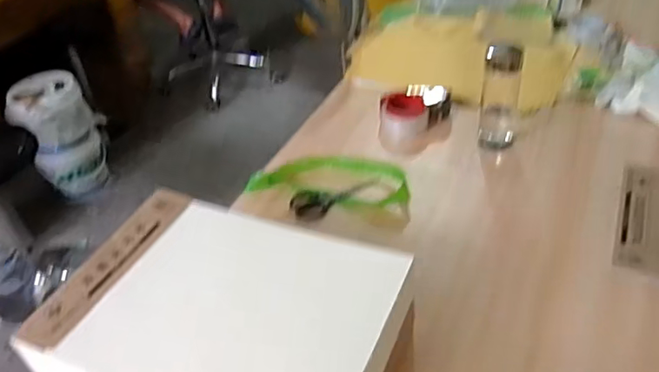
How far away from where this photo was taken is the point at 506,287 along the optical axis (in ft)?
2.640

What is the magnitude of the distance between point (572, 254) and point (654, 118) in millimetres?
389

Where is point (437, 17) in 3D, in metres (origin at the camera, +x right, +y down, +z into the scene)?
(0.271, -0.420, 1.415)

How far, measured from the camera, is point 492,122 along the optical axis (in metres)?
1.036

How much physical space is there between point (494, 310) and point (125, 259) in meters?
0.491

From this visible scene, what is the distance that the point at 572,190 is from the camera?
933mm

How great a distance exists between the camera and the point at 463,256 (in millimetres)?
854

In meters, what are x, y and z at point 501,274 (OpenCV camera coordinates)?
(0.250, 0.129, 0.823)

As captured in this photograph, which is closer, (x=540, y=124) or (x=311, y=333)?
(x=311, y=333)

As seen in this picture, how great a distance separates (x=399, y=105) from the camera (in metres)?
1.088

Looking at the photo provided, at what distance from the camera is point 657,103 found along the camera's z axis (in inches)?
40.13

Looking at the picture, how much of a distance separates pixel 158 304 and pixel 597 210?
0.663 metres

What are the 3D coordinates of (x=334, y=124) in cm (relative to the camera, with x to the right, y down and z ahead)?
(1.0, -12.2, 112.5)

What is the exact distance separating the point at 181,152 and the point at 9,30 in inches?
29.32

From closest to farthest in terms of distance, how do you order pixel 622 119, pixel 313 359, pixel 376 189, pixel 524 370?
pixel 313 359
pixel 524 370
pixel 376 189
pixel 622 119

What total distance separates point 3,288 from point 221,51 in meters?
1.398

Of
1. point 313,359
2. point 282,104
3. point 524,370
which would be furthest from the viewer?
point 282,104

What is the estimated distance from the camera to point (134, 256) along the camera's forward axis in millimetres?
699

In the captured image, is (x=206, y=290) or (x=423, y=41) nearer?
(x=206, y=290)

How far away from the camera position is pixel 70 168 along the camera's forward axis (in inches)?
85.28

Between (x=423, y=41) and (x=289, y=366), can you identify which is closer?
(x=289, y=366)

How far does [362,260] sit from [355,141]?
45.1cm

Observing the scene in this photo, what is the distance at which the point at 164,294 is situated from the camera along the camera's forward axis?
2.150 feet
